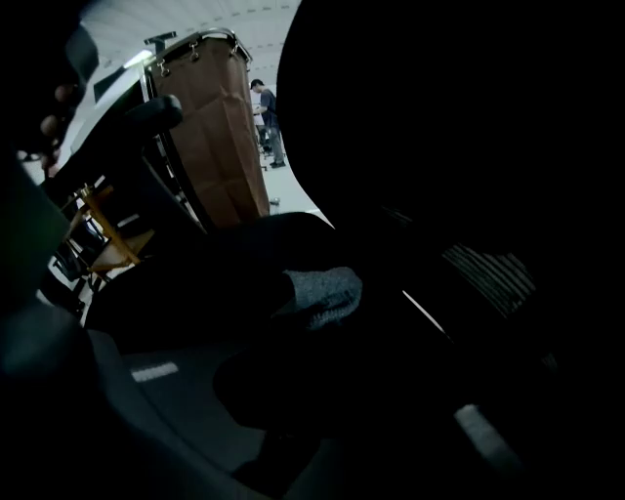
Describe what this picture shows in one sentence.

A dark, wide-angle view mostly blocked by black shapes, with a tall brown fabric panel on a metal frame, a patch of grey fabric, and a person in dark clothes standing in a bright room behind.

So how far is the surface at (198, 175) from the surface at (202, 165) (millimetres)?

42

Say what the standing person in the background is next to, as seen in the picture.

A tall brown fabric panel

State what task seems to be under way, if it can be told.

No clear task can be made out, as most of the view is dark and blocked.

